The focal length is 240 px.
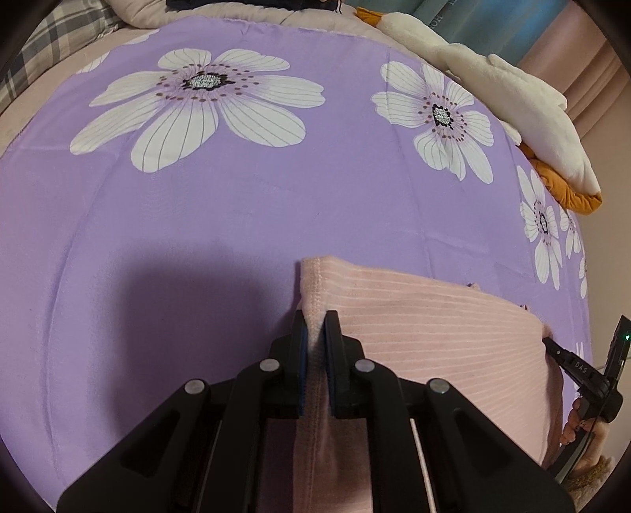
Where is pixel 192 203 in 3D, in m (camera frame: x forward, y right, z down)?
(0.120, -0.069, -0.031)

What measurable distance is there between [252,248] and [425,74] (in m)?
0.39

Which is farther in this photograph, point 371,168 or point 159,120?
point 371,168

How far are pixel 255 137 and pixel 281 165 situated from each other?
0.03 meters

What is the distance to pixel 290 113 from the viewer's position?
0.19 m

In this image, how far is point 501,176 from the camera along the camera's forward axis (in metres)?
0.29

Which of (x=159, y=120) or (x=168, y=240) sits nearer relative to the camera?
(x=168, y=240)

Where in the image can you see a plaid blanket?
[43,43]

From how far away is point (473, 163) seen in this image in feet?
0.90

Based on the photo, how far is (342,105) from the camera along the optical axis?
0.23 metres

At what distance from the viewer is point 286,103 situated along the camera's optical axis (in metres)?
0.20

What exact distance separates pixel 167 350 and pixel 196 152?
12.2 centimetres

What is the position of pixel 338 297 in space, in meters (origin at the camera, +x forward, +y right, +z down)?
(0.126, 0.011, 0.021)

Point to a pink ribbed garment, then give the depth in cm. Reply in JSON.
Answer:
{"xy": [426, 327], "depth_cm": 13.6}

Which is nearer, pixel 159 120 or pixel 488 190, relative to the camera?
pixel 159 120

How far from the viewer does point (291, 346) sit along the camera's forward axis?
0.09 m

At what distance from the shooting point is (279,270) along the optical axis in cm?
12.5

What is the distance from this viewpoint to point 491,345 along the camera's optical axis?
0.500ft

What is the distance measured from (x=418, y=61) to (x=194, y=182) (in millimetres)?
401

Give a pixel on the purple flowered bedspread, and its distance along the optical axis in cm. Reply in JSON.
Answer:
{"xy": [236, 220], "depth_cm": 12.7}
